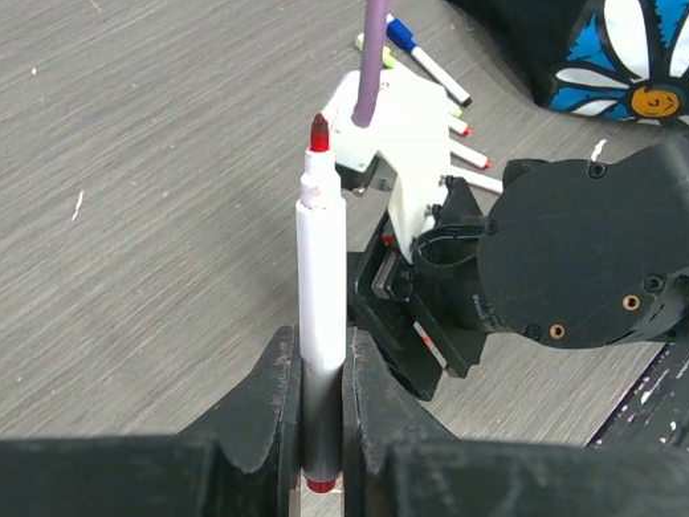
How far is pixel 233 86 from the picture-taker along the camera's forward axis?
0.47 m

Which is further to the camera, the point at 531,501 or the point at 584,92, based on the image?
the point at 584,92

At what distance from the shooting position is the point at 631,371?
0.45m

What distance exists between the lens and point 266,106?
1.550ft

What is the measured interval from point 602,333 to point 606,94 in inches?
16.64

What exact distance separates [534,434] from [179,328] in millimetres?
263

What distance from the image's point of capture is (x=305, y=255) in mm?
105

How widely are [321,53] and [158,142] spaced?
0.551 feet

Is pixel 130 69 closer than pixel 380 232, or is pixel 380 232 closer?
pixel 380 232

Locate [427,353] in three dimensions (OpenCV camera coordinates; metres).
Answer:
(0.044, 0.050, 0.304)

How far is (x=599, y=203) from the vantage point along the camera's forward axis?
0.16 meters

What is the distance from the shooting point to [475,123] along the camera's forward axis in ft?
1.69

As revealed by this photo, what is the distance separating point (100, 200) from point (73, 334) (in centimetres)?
10.0

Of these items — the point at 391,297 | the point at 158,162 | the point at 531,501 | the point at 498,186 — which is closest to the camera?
the point at 531,501

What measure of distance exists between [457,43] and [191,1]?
0.25 metres

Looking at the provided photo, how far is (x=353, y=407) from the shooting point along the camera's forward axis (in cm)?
9.4

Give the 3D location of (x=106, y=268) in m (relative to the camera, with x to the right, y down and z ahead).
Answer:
(-0.165, 0.007, 0.390)

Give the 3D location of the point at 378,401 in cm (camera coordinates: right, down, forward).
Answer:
(0.5, 2.3, 9.4)

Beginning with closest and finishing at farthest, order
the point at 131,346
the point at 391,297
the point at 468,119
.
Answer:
the point at 391,297 < the point at 131,346 < the point at 468,119

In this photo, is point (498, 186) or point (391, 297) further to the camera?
point (498, 186)

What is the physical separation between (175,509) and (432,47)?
0.55 meters

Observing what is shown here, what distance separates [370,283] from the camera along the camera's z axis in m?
0.27

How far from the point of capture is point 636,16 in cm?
46.6
